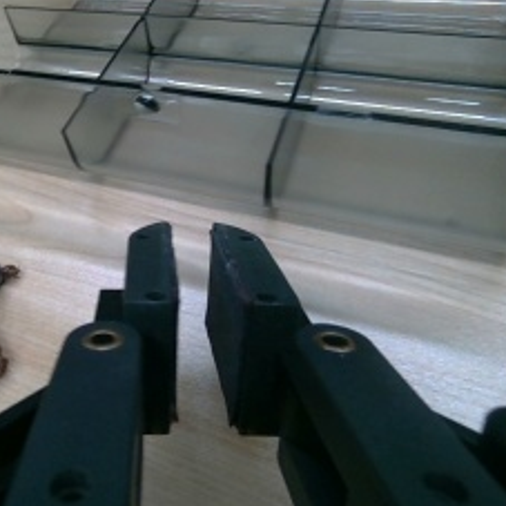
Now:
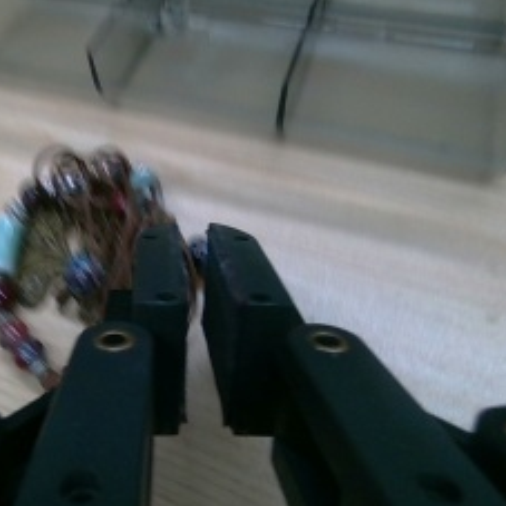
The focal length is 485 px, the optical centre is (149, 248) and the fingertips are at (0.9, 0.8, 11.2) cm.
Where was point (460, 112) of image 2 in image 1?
[469, 187]
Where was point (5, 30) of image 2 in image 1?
out of view
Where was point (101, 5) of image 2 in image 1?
[80, 81]
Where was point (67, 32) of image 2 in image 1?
[50, 107]
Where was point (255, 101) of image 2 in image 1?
[242, 171]
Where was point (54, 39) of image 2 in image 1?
[34, 115]
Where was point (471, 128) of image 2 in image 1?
[483, 203]
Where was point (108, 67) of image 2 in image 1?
[87, 142]
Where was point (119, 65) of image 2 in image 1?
[102, 139]
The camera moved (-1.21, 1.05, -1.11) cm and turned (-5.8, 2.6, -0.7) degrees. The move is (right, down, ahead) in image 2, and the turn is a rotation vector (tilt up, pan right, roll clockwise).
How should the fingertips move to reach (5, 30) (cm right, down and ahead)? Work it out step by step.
In image 1: out of view, so can't triangulate
Depth by eye ≈ 15.7 cm
Right of the camera = (x - centre x) * depth / focal length = (5 - 149) * 15.7 / 485 = -4.7 cm
Down from the camera = (y - centre y) * depth / focal length = (30 - 248) * 15.7 / 485 = -7.1 cm
Offset = (right, down, depth) - fingertips = (-4.7, -7.1, 15.7) - (0.9, 0.8, 11.2) = (-5.6, -7.9, 4.5) cm
Between the fingers? no
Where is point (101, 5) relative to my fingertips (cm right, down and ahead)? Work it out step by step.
In image 1: (80, 81)
Lens distortion: small
Corrected for the turn = (80, 81) rotated by (5.8, -2.6, 0.7) degrees = (56, 21)
Disparity in x = 56 - 101 = -45 px
Pixels from centre = 56 - 149 = -93 px
Depth = (focal length * move right - pixels from centre * move ahead) / disparity = (485 * (-1.21) - (-93) * (-1.11)) / (-45) = (-586.85 - 103.23) / (-45) = -690.08 / (-45) = 15.3 cm
Right of the camera = (x - centre x) * depth / focal length = (101 - 149) * 15.3 / 485 = -1.5 cm
Down from the camera = (y - centre y) * depth / focal length = (5 - 248) * 15.3 / 485 = -7.7 cm
Offset = (right, down, depth) - fingertips = (-1.5, -7.7, 15.3) - (0.9, 0.8, 11.2) = (-2.4, -8.5, 4.1) cm
Between the fingers? no
